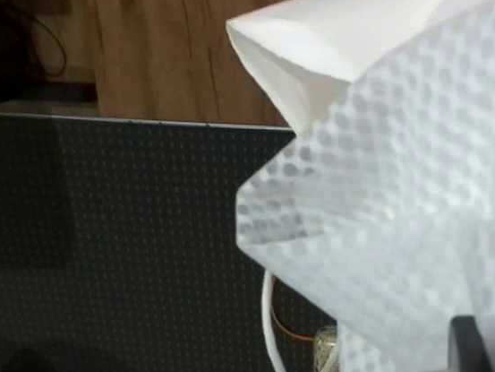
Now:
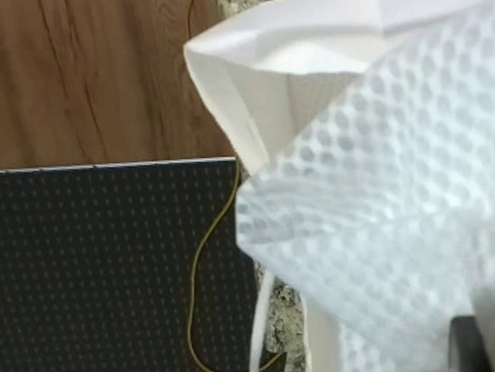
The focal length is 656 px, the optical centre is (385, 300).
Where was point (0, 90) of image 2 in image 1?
[134, 44]
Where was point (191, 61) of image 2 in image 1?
moved
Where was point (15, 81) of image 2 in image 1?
[148, 37]
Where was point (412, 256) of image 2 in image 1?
moved
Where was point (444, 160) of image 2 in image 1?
moved
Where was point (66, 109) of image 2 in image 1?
[189, 69]
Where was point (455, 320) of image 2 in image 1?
moved
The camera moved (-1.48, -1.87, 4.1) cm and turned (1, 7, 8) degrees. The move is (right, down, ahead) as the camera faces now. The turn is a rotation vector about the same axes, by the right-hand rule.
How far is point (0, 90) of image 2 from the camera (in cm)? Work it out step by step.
Same point in image 1: (134, 44)
Lens distortion: small
Without the rotation = (134, 44) rotated by (-1, -7, -8) degrees = (4, 87)
Parallax in x = 4 − 0 = 4 px, too small to triangulate
Depth by eye ≈ 134.9 cm
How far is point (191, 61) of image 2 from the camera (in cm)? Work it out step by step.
Same point in image 1: it moved, so can't triangulate
Depth by eye ≈ 23.3 cm
